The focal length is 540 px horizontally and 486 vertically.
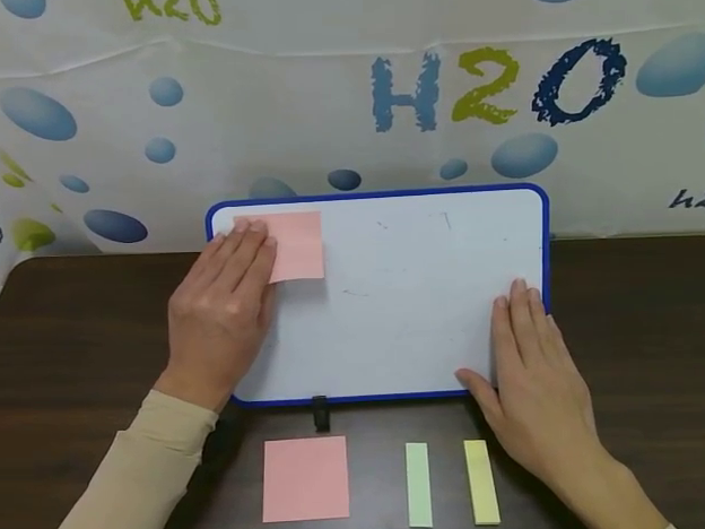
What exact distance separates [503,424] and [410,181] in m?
0.264

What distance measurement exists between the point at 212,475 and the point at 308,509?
0.095 meters

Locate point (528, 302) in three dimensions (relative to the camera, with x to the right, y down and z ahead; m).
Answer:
(0.154, 0.037, 0.479)

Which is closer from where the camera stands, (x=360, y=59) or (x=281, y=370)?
(x=360, y=59)

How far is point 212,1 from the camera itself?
385mm

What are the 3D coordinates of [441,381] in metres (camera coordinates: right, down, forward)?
(0.082, 0.120, 0.499)

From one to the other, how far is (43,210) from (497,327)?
1.804ft

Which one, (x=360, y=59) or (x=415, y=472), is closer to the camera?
(x=360, y=59)

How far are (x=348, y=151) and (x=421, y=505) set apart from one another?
0.354 m

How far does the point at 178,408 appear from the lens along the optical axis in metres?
0.408

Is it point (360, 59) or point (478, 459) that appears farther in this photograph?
point (478, 459)

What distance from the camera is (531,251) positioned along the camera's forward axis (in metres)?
0.482

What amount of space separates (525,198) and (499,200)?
0.073 feet

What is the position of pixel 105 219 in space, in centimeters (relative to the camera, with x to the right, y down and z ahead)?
(-27.2, -5.5, 58.8)

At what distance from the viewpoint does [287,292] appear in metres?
0.481

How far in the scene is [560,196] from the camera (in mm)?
625

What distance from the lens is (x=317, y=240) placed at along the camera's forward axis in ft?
1.562

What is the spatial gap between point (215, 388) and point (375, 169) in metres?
0.269

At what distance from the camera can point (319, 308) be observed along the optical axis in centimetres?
48.7

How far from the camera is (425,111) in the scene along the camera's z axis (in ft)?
1.501

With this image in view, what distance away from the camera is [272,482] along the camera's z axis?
0.480 meters
